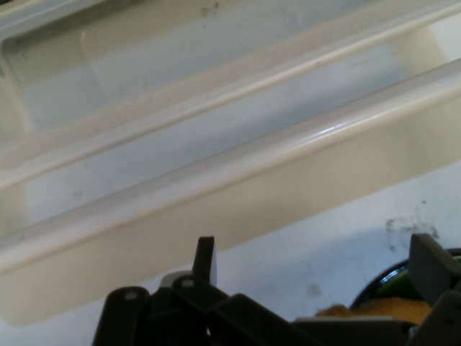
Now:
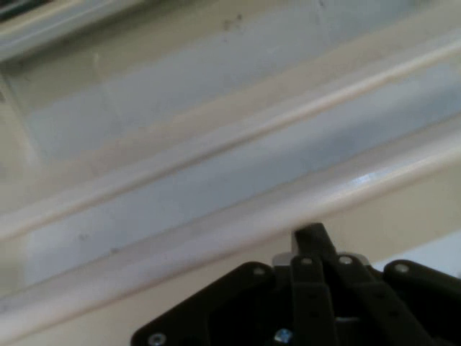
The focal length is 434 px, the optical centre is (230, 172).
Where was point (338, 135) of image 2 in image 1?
[297, 111]
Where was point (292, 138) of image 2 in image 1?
[258, 113]
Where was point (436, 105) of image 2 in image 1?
[377, 87]
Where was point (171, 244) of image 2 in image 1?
[154, 189]
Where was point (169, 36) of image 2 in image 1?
[153, 20]
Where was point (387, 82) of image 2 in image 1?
[314, 66]
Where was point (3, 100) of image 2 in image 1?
[3, 75]
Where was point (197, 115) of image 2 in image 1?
[175, 88]
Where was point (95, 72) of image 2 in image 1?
[86, 51]
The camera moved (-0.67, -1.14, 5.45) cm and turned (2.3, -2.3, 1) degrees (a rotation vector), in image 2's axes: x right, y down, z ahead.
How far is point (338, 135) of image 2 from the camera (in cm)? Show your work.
Same point in image 1: (297, 111)
Lens distortion: small
Without the rotation = (297, 111) rotated by (-2.3, 2.3, -1) degrees = (314, 127)
Shift in x = 314 - 338 = -24 px
Pixels from centre = 314 - 230 = 84 px
Depth = (focal length × move right - pixels from centre × move ahead) / shift = (434 × (-0.67) - 84 × 5.45) / (-24) = (-290.78 - 457.8) / (-24) = -748.58 / (-24) = 31.2 cm
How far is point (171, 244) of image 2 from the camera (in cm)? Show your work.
Same point in image 1: (154, 189)
Lens distortion: small
Without the rotation = (154, 189) rotated by (-2.3, 2.3, -1) degrees = (172, 207)
Shift in y = 207 - 244 = -37 px
Pixels from centre = 207 - 172 = 35 px
Depth = (focal length × move down - pixels from centre × move ahead) / shift = (434 × (-1.14) - 35 × 5.45) / (-37) = (-494.76 - 190.75) / (-37) = -685.51 / (-37) = 18.5 cm
